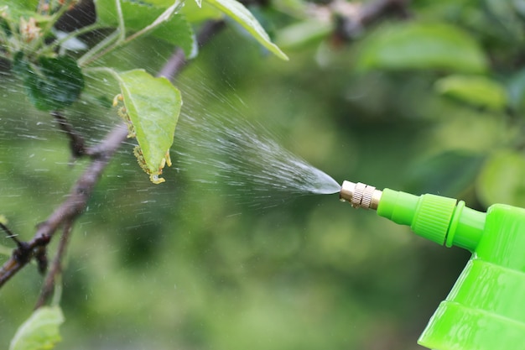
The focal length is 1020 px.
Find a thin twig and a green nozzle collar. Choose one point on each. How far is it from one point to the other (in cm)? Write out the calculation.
Thin twig: pixel (54, 266), depth ≈ 52.2 cm
Green nozzle collar: pixel (434, 217), depth ≈ 47.7 cm
Gap in the image plane ≈ 18.9 cm
Depth gap = 52.2 - 47.7 = 4.5 cm
Straight-line distance = sqrt(gap in the image plane^2 + depth gap^2) = sqrt(18.9^2 + 4.5^2) = 19.4 cm
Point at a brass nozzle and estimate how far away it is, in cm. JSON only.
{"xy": [360, 195], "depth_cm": 48.7}
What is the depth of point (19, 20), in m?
0.462
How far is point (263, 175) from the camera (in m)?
0.623
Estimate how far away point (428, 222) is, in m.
0.478
